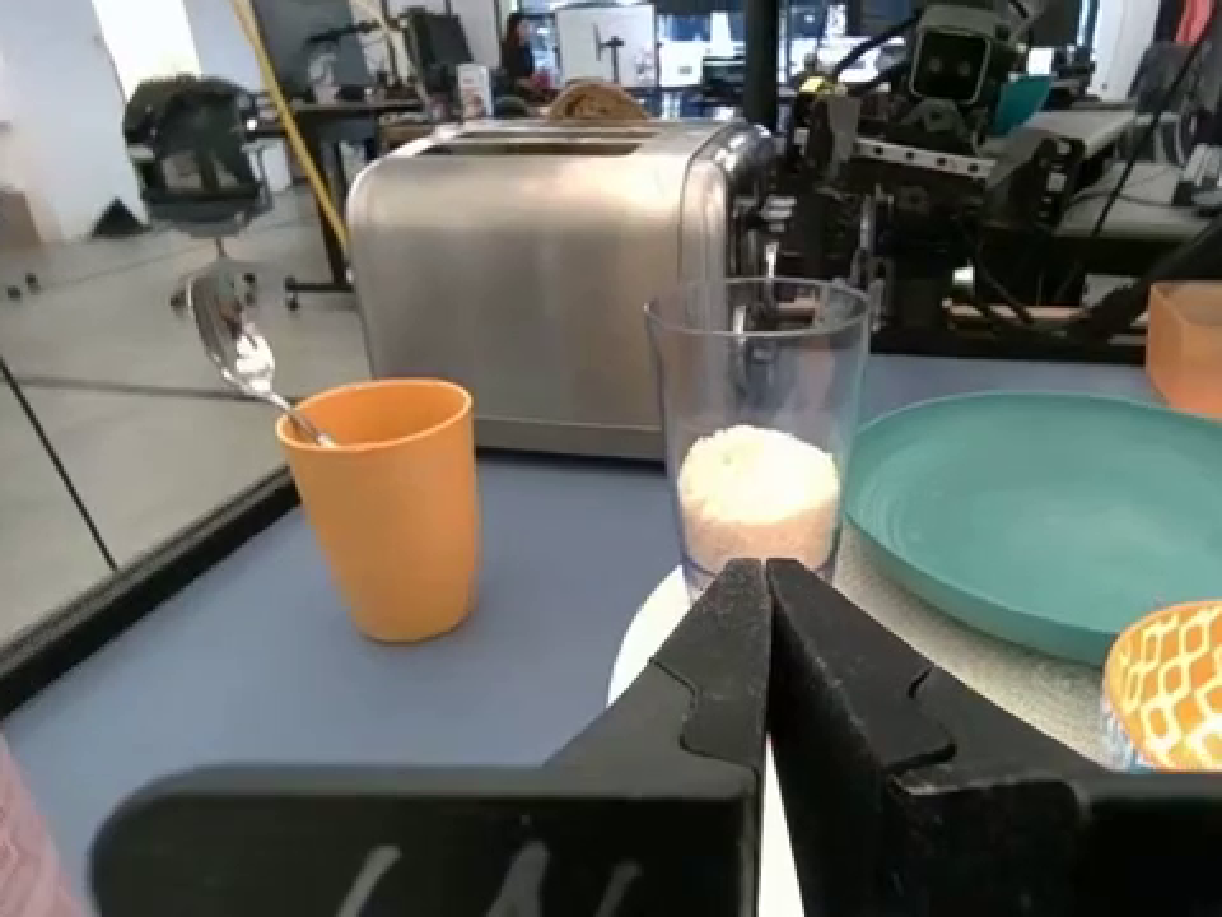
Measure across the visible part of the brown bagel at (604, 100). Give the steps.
True size ≈ 6.3 cm
Edge pixels: (556, 98), (638, 102)
Size in the image = √((638 − 556)² + (102 − 98)²) = 82 px
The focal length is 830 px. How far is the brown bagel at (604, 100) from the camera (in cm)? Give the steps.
Depth = focal length × true size / size in the image = 830 × 6.3 / 82 = 63.8 cm
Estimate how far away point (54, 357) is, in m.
3.67
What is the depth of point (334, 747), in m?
0.33
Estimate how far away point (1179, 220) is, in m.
0.91
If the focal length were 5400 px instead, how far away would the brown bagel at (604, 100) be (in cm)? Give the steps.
Depth = focal length × true size / size in the image = 5400 × 6.3 / 82 = 414.9 cm
